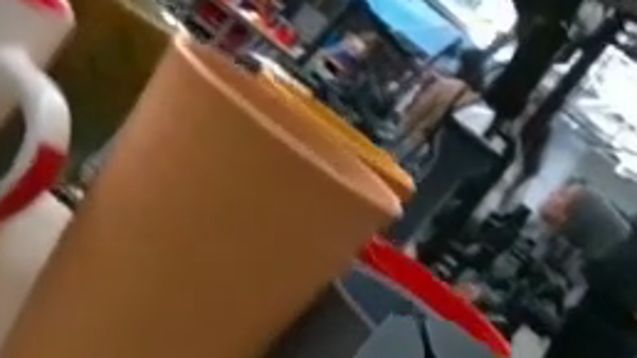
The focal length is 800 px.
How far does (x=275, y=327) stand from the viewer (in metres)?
0.243

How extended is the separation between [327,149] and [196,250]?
8.3cm

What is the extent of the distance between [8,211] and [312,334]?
3.88 inches

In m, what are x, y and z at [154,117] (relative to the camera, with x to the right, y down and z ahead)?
(-0.046, -0.017, 0.227)

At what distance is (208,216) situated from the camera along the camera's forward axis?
0.220m

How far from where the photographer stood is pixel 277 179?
214mm

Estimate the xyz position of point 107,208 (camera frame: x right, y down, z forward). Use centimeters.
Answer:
(-6.1, 0.9, 23.5)

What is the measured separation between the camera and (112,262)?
0.231 metres

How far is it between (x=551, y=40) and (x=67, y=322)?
470mm

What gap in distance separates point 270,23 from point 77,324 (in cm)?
543.3

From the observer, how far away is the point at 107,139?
1.172 feet

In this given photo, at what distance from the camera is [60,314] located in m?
0.239

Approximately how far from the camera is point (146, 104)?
232 millimetres

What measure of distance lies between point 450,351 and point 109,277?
0.523 feet

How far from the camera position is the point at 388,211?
233mm

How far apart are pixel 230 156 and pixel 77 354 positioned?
7.7 centimetres

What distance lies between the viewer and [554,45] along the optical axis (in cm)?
60.7

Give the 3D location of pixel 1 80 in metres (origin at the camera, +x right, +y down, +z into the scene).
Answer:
(-0.091, -0.028, 0.235)
